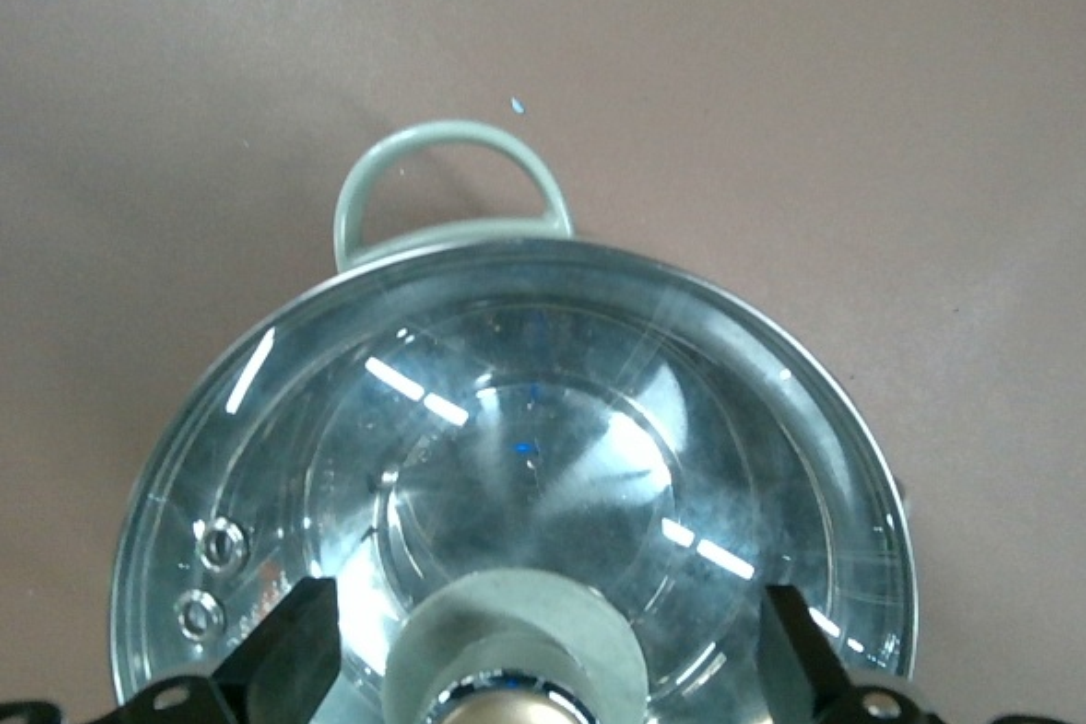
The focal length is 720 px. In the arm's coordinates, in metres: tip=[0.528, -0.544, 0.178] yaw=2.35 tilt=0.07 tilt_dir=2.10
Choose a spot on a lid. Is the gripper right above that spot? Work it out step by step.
Lid: pixel (559, 408)
Spot straight below the gripper: (548, 458)
Offset right in the picture: about 0.005 m
Offset up in the picture: about 0.023 m
Picture right, in the arm's axes = (cos(yaw), sin(yaw)) = (cos(2.35), sin(2.35)) = (-0.703, 0.711)
Picture up, in the arm's axes = (-sin(yaw), cos(yaw)) = (-0.711, -0.703)
Move = offset right * picture right + offset up * picture up = 0.005 * (-0.703, 0.711) + 0.023 * (-0.711, -0.703) = (-0.020, -0.013) m
New position = tip + move = (0.528, -0.544) + (-0.020, -0.013) = (0.508, -0.557) m
Distance to move = sqrt((-0.020)^2 + (-0.013)^2) = 0.024 m
Lined up (within 0.02 m)? 0.024 >= 0.02, so no
